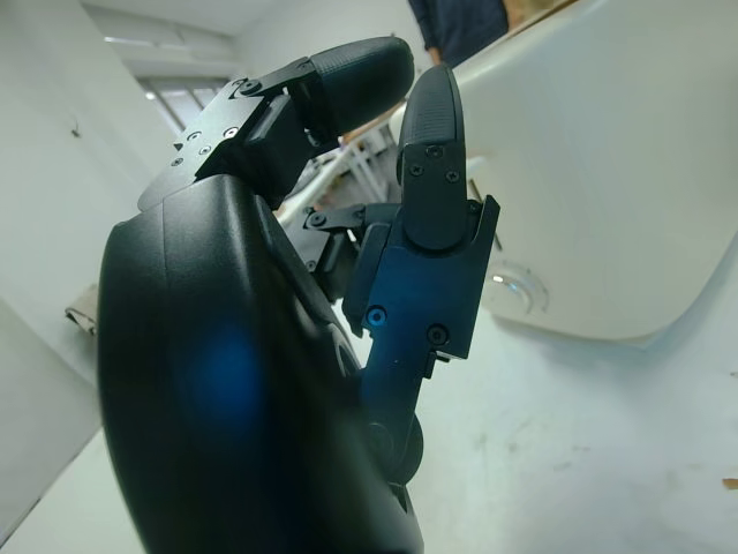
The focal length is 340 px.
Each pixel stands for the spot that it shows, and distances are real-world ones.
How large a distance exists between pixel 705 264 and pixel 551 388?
10.7 cm

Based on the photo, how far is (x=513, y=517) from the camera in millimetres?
165

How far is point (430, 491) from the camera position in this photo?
0.197 m

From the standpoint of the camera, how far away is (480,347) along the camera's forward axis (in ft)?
0.853

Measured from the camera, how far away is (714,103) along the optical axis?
159mm

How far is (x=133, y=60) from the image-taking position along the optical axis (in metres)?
2.852

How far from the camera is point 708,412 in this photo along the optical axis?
153mm

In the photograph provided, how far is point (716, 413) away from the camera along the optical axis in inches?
5.92

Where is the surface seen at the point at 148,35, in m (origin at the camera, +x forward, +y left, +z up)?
(2.968, 1.862, 2.042)

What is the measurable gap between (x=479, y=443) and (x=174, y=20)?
439.4 centimetres

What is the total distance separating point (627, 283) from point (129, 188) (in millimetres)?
2817

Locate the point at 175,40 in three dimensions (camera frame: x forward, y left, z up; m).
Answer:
(3.241, 1.760, 2.165)

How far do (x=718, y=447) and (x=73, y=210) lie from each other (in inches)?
104.23

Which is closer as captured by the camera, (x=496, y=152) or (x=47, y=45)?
(x=496, y=152)

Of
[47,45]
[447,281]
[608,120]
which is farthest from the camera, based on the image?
[47,45]

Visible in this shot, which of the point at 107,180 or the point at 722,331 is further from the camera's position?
the point at 107,180

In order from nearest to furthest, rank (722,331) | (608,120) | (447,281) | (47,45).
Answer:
1. (447,281)
2. (608,120)
3. (722,331)
4. (47,45)

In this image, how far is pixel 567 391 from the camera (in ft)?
0.653

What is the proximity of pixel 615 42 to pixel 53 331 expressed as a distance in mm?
2385

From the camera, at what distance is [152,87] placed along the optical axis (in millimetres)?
3190

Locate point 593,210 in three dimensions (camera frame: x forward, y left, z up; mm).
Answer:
(157, -107, 26)

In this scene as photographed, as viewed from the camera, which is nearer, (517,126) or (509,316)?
(517,126)

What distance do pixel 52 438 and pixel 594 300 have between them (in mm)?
2344
